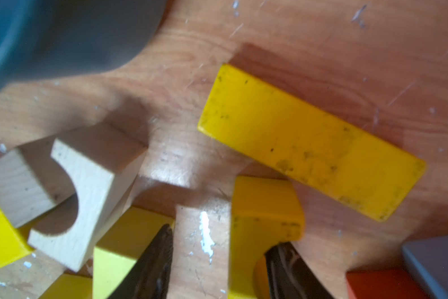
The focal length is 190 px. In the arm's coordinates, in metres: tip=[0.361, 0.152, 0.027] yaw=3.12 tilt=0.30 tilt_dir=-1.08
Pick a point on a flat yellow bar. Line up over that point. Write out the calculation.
Flat yellow bar: pixel (306, 142)
Spot straight below the gripper: (225, 215)
Error right in the picture ≈ 0.035 m
Error up in the picture ≈ 0.047 m
Picture right, in the arm's axes = (cos(yaw), sin(yaw)) = (cos(3.12), sin(3.12)) = (-1.000, 0.022)
Picture up, in the arm's axes = (-sin(yaw), cos(yaw)) = (-0.022, -1.000)
Move = error right × picture right + error up × picture up = 0.035 × (-1.000, 0.022) + 0.047 × (-0.022, -1.000) = (-0.036, -0.046) m
Target = tip + move = (0.361, 0.152) + (-0.036, -0.046) = (0.325, 0.106) m
Distance to move = √((-0.036)² + (-0.046)²) = 0.058 m
Lined up to begin with (within 0.02 m)? 0.058 ≥ 0.02, so no
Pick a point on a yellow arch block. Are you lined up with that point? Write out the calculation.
Yellow arch block: pixel (263, 209)
Spot straight below the gripper: (225, 215)
Error right in the picture ≈ 0.018 m
Error up in the picture ≈ 0.023 m
Picture right, in the arm's axes = (cos(yaw), sin(yaw)) = (cos(3.12), sin(3.12)) = (-1.000, 0.022)
Picture up, in the arm's axes = (-sin(yaw), cos(yaw)) = (-0.022, -1.000)
Move = error right × picture right + error up × picture up = 0.018 × (-1.000, 0.022) + 0.023 × (-0.022, -1.000) = (-0.019, -0.023) m
Target = tip + move = (0.361, 0.152) + (-0.019, -0.023) = (0.342, 0.129) m
Distance to move = √((-0.019)² + (-0.023)²) = 0.030 m
Lined up (within 0.02 m)? 0.030 ≥ 0.02, so no
